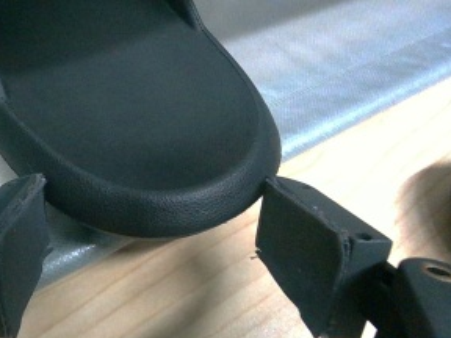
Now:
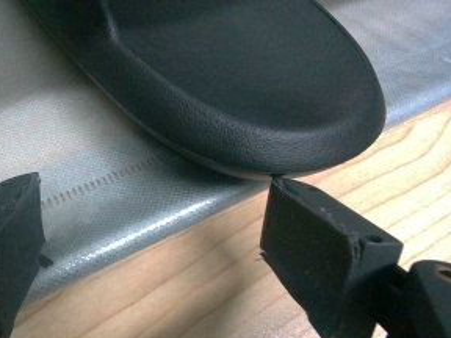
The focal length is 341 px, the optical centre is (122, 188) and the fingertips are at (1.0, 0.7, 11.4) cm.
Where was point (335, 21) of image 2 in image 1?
[227, 54]
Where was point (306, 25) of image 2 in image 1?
[196, 63]
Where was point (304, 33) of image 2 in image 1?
[195, 72]
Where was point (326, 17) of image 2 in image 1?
[218, 52]
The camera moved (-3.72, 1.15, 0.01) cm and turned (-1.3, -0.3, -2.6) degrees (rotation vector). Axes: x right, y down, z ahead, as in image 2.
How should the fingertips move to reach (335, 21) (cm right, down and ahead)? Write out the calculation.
Match in image 1: (227, 54)
Lens distortion: small
With the camera's turn undone = (227, 54) rotated by (1.3, 0.3, 2.6) degrees = (236, 50)
Shift in x = 236 − 335 = -99 px
Pixels from centre = 236 − 122 = 114 px
Depth = (focal length × move right − pixels from centre × move ahead) / shift = (341 × (-3.72) − 114 × 0.01) / (-99) = (-1268.52 − 1.14) / (-99) = -1269.66 / (-99) = 12.8 cm
Right of the camera ≈ 8.1 cm
Down from the camera ≈ -6.4 cm
From the fingertips = (right, down, depth) − fingertips = (8.1, -6.4, 12.8) − (1.0, 0.7, 11.4) = (7.1, -7.1, 1.4) cm
Between the fingers? no
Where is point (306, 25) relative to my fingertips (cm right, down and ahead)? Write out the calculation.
Match in image 1: (196, 63)
Lens distortion: small
With the camera's turn undone = (196, 63) rotated by (1.3, 0.3, 2.6) degrees = (204, 58)
Shift in x = 204 − 306 = -102 px
Pixels from centre = 204 − 122 = 82 px
Depth = (focal length × move right − pixels from centre × move ahead) / shift = (341 × (-3.72) − 82 × 0.01) / (-102) = (-1268.52 − 0.82) / (-102) = -1269.34 / (-102) = 12.4 cm
Right of the camera = (x − centre x) × depth / focal length = (306 − 122) × 12.4 / 341 = 6.7 cm
Down from the camera = (y − centre y) × depth / focal length = (25 − 188) × 12.4 / 341 = -5.9 cm
From the fingertips = (right, down, depth) − fingertips = (6.7, -5.9, 12.4) − (1.0, 0.7, 11.4) = (5.7, -6.6, 1.0) cm
Between the fingers? no
